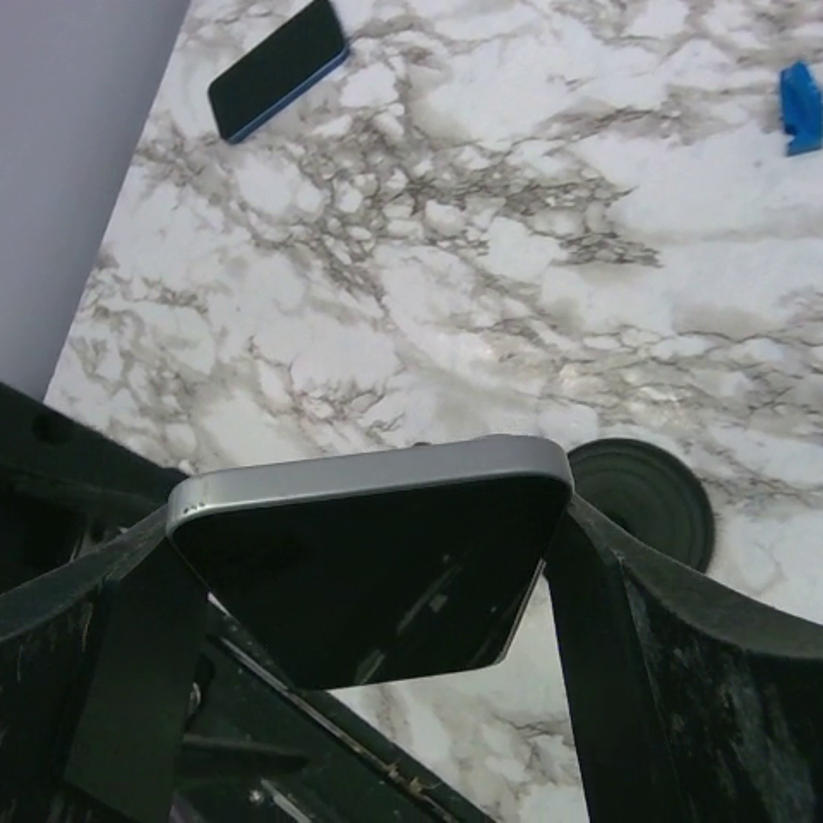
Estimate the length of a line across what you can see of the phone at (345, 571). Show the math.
True size ≈ 6.7 cm
Opposite edges: (210, 588), (545, 546)
Size in pixels = √((545 - 210)² + (588 - 546)²) = 338 px
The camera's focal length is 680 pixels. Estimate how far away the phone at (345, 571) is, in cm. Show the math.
Depth = focal length · true size / size in pixels = 680 · 6.7 / 338 = 13.5 cm
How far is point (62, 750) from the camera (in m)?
0.08
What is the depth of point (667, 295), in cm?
42.7
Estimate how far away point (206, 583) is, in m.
0.13
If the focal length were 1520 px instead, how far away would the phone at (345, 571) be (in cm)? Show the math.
Depth = focal length · true size / size in pixels = 1520 · 6.7 / 338 = 30.1 cm
